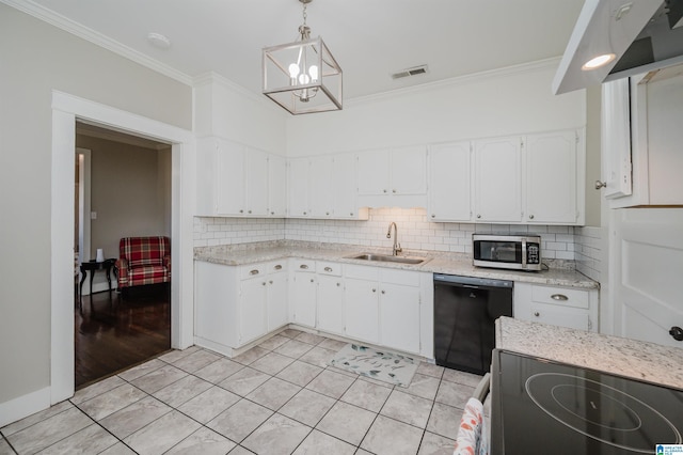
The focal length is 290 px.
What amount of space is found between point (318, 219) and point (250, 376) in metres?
2.17

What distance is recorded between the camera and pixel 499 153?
2840 millimetres

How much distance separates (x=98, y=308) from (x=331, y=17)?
5.01m

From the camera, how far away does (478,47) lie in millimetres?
2539

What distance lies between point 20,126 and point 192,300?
2.01 metres

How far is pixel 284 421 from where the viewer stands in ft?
6.66

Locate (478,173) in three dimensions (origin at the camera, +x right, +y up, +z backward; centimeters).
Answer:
(137, 54, -292)

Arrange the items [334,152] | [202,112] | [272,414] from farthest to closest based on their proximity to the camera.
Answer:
[334,152]
[202,112]
[272,414]

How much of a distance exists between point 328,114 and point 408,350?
2982mm

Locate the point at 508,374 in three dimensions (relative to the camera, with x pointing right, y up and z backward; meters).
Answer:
(0.51, -0.45, -0.89)

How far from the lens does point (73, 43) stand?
7.53ft

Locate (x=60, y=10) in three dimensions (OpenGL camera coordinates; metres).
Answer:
(-2.05, 1.58, -2.13)

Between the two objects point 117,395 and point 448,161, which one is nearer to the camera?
point 117,395

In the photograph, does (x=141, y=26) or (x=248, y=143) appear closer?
(x=141, y=26)

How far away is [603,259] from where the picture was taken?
207 cm

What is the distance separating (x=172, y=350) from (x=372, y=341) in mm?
2122

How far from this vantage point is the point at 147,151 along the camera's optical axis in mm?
5949

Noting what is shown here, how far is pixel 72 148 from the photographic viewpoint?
7.60ft

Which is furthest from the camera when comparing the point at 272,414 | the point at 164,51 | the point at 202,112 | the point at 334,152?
the point at 334,152

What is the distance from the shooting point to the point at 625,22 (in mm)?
617

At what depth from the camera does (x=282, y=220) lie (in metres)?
4.51

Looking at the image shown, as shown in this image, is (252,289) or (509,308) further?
(252,289)

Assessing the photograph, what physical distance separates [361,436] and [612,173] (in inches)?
77.9
